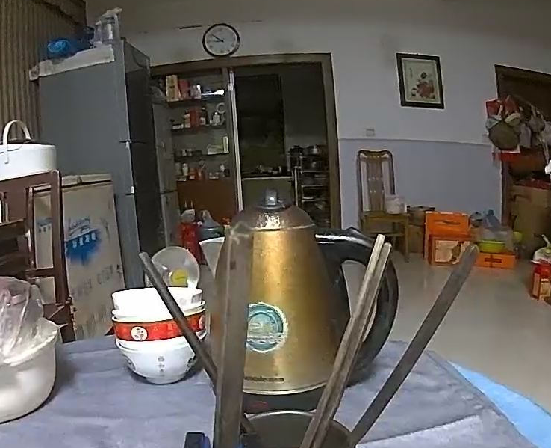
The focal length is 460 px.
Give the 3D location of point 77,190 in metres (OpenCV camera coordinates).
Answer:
(-0.934, -0.190, 2.060)

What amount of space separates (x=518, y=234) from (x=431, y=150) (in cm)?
121.8

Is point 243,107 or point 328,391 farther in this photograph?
point 243,107

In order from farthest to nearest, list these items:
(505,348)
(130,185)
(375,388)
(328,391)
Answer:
(130,185) > (505,348) > (375,388) > (328,391)

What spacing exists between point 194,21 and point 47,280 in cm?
371.8

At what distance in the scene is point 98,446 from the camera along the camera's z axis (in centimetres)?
38.8

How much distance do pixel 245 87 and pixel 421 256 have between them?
249.6 cm

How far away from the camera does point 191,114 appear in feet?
15.399

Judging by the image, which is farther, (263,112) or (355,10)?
(263,112)

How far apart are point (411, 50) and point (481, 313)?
9.796 feet

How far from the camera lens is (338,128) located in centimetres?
461.6

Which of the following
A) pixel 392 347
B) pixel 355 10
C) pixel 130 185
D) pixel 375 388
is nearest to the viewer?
pixel 375 388

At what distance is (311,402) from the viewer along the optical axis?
0.464m

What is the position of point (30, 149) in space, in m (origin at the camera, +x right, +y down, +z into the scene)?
(-0.996, -0.355, 1.711)

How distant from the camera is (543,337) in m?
2.202

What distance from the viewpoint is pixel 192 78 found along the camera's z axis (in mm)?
4662

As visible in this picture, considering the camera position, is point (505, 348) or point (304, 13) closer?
point (505, 348)

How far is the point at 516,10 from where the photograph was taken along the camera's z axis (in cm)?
430.3

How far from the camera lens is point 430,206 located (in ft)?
15.196

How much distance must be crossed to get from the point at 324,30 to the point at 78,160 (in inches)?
114.53

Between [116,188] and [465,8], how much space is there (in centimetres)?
409.9

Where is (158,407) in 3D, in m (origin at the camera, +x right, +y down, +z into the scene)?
(-0.130, 0.205, 0.474)

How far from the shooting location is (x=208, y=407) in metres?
0.474
